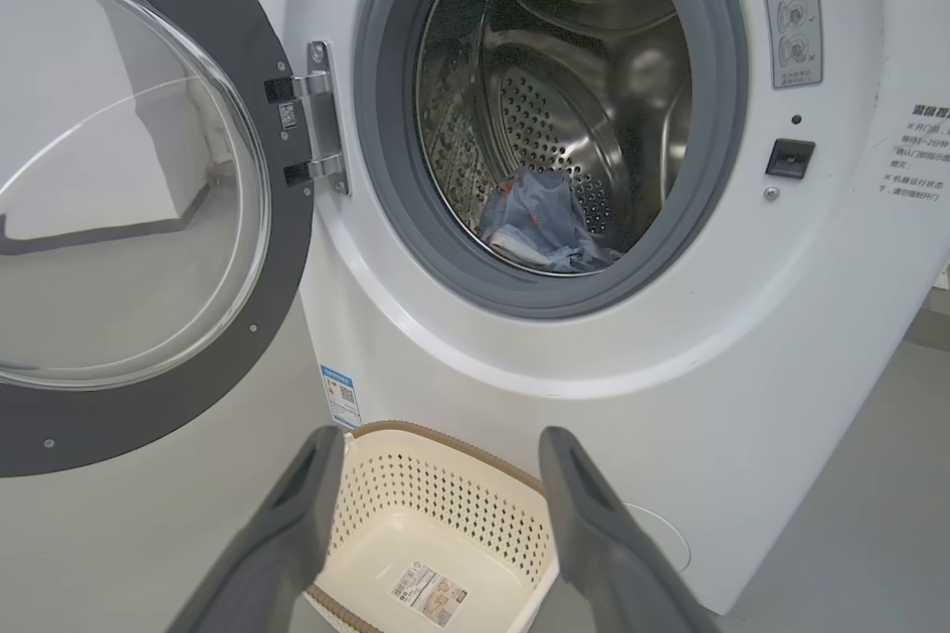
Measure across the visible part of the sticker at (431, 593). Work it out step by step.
Physical size ≈ 7.1 cm
Endpoints: (402, 574), (457, 610)
Apparent size = sqrt((457 - 402)^2 + (610 - 574)^2) = 66 px
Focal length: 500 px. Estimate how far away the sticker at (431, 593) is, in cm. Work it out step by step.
Depth = focal length * physical size / apparent size = 500 * 7.1 / 66 = 53.8 cm
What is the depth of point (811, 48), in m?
0.25
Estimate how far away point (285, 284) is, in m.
0.50
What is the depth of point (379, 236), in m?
0.51
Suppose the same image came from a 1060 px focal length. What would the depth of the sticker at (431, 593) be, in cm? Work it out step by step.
Depth = focal length * physical size / apparent size = 1060 * 7.1 / 66 = 114.0 cm
